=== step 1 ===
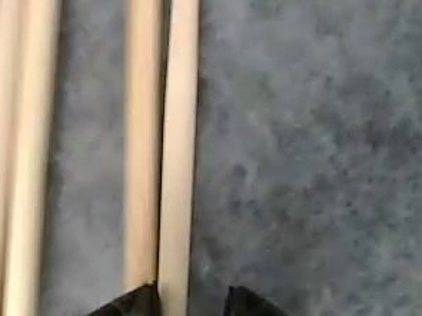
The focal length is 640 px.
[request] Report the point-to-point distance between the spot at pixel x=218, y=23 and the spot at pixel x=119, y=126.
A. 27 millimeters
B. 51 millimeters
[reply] A.
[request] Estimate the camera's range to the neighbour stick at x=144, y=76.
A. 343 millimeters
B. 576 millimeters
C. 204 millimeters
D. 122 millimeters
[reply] D.
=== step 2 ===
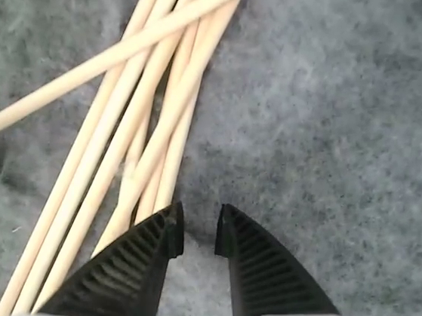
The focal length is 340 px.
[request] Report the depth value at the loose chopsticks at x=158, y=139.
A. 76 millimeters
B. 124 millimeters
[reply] B.
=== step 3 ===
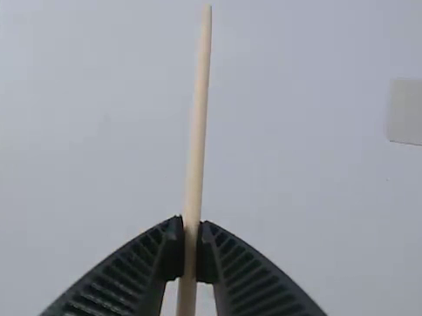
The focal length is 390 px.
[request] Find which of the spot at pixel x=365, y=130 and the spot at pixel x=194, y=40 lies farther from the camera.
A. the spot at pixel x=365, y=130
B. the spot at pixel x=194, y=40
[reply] B.
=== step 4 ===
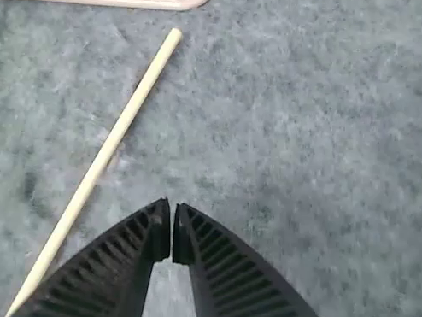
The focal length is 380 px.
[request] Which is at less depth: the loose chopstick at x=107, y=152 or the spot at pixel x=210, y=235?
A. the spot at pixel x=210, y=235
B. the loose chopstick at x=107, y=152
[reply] A.
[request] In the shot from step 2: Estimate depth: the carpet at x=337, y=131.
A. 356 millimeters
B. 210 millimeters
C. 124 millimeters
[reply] C.
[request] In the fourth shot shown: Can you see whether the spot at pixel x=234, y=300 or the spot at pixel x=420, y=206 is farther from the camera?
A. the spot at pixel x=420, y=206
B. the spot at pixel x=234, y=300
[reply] A.
